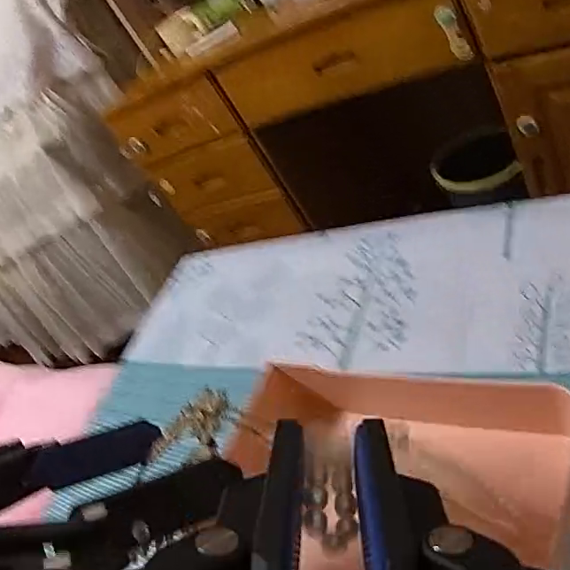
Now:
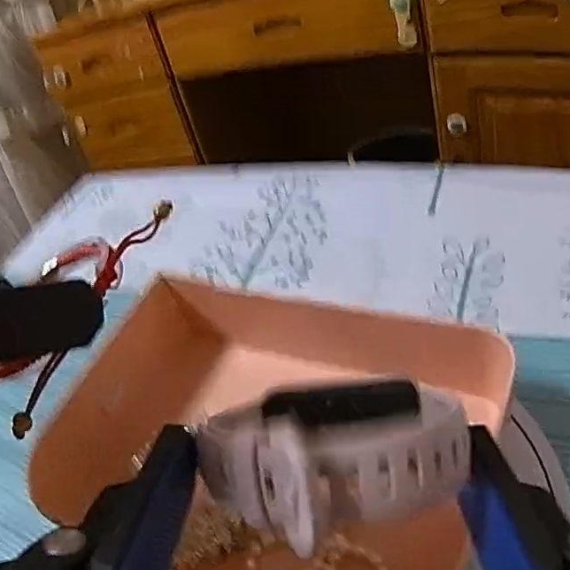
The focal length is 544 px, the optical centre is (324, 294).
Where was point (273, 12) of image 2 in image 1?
[327, 50]
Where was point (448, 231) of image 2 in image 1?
[523, 274]
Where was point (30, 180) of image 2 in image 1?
[128, 243]
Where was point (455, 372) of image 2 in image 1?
[533, 419]
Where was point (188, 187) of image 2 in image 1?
[282, 255]
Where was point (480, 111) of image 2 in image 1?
[547, 108]
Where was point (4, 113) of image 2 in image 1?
[91, 189]
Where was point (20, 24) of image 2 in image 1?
[85, 100]
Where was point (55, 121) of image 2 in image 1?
[141, 186]
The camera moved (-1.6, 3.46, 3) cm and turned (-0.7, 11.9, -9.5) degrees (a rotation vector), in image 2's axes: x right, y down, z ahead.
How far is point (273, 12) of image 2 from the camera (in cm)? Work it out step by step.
In image 1: (327, 50)
Lens distortion: too large to triangulate
Depth by eye ≈ 81.6 cm
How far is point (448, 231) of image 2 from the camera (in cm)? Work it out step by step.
In image 1: (523, 274)
Lens distortion: too large to triangulate
Depth by eye ≈ 31.1 cm
